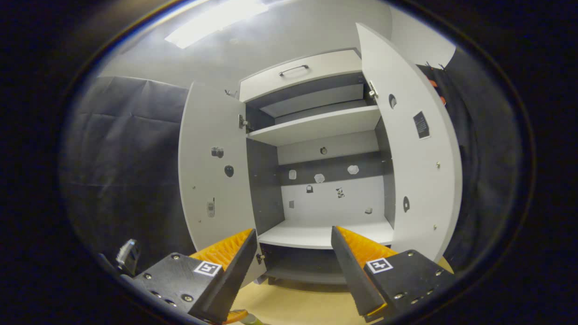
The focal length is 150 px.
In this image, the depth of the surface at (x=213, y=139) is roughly 40 centimeters.
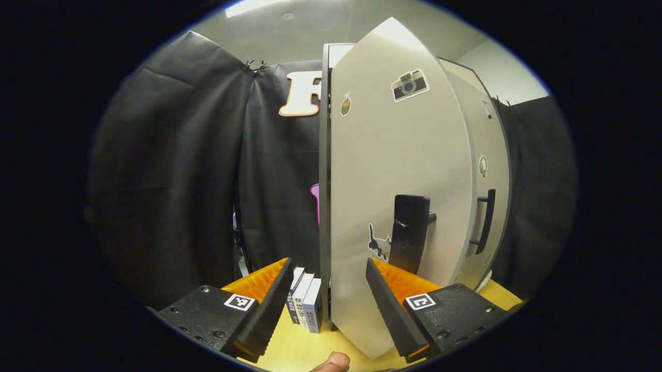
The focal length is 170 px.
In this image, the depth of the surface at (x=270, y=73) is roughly 62 centimeters.
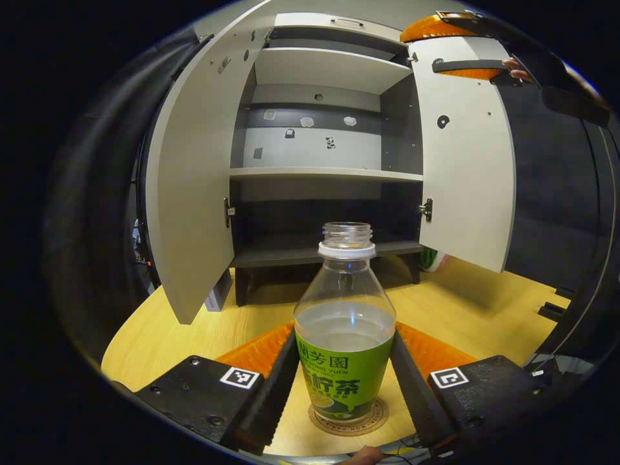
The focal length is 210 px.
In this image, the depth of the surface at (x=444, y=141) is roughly 35 centimeters.
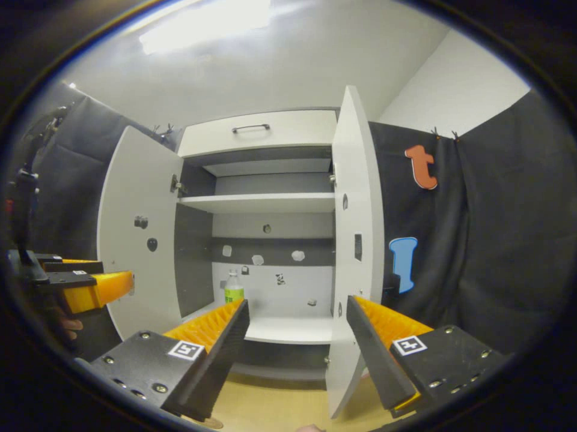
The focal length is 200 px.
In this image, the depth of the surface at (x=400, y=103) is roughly 163 centimeters.
